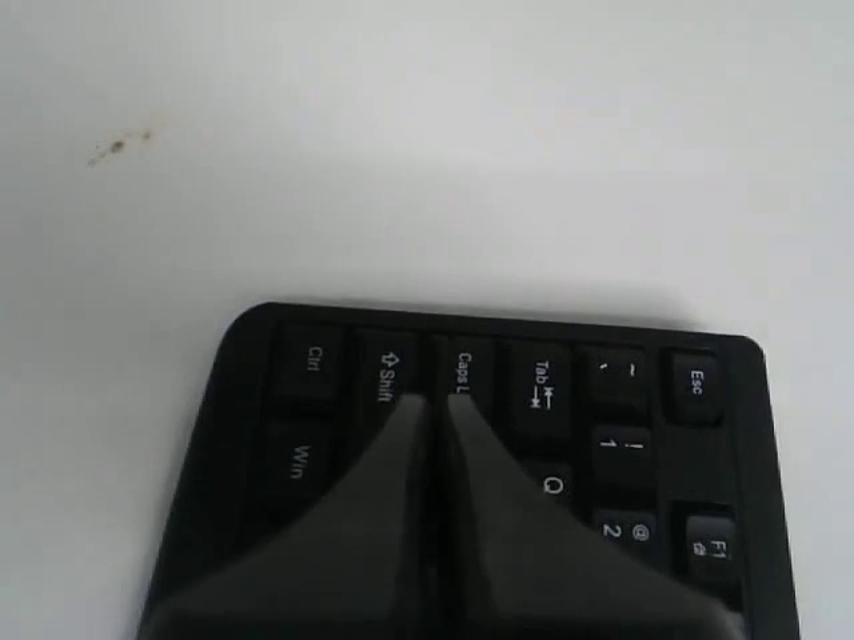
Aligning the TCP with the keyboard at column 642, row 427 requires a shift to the right.
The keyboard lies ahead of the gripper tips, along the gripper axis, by 3.6 cm.
